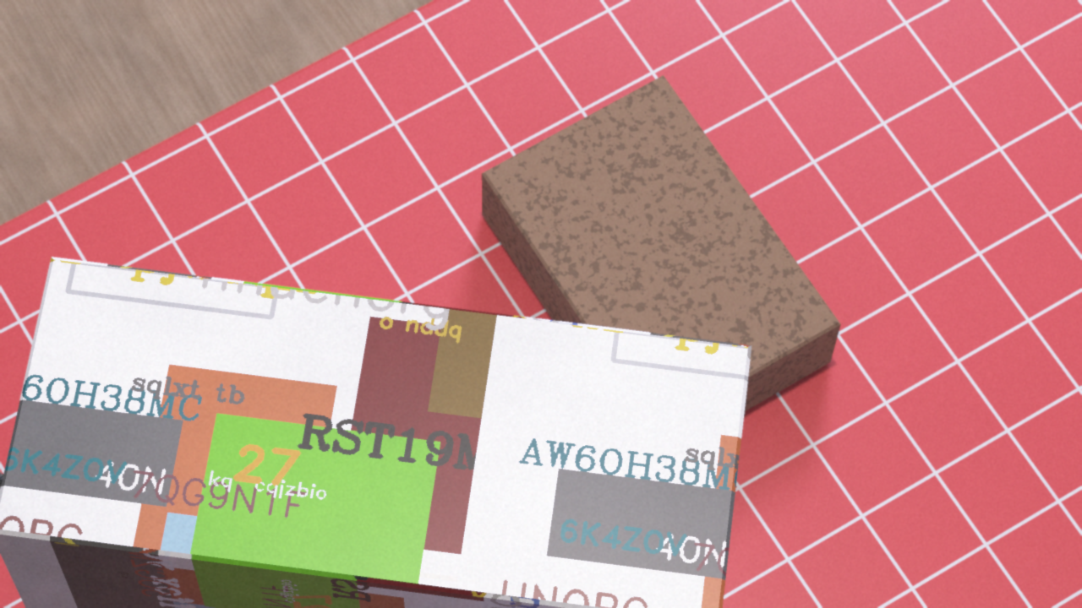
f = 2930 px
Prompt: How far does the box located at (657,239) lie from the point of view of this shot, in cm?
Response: 82.5

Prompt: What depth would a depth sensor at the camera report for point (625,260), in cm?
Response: 82.3

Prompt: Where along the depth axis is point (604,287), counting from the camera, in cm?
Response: 81.9

